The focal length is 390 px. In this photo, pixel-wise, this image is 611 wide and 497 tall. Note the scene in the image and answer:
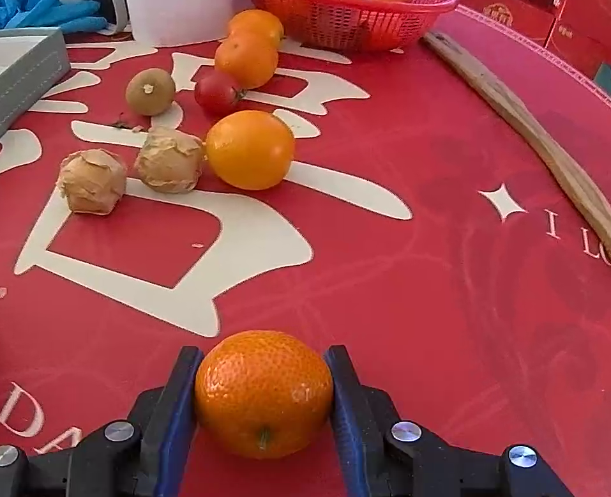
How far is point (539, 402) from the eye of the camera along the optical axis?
4.99 inches

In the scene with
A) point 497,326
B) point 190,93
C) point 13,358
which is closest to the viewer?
point 13,358

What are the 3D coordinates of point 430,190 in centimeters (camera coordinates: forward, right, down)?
(18.2, 6.1, -2.8)

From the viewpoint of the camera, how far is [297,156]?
0.18 metres

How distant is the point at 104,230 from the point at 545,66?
15.67 inches

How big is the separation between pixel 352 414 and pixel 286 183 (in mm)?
114

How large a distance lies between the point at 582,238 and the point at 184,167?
0.21 m

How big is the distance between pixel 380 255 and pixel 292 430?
3.38 inches

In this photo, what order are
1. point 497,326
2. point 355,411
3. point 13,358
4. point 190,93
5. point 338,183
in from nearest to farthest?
1. point 355,411
2. point 13,358
3. point 497,326
4. point 338,183
5. point 190,93

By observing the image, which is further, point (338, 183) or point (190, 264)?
point (338, 183)

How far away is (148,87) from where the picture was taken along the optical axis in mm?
176

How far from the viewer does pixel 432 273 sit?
0.15 metres

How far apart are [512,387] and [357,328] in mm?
67

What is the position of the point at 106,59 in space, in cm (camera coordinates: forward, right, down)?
(23.1, -13.8, -13.6)

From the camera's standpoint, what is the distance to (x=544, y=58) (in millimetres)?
318

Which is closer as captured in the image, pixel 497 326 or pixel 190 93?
pixel 497 326

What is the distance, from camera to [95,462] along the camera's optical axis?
6.1 cm

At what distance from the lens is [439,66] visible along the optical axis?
259 millimetres

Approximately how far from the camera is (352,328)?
13.8cm

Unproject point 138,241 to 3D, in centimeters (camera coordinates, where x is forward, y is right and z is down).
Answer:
(14.9, -6.8, -0.3)

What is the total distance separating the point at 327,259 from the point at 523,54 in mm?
324

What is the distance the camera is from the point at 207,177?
17.2 centimetres

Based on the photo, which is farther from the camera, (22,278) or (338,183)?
(338,183)
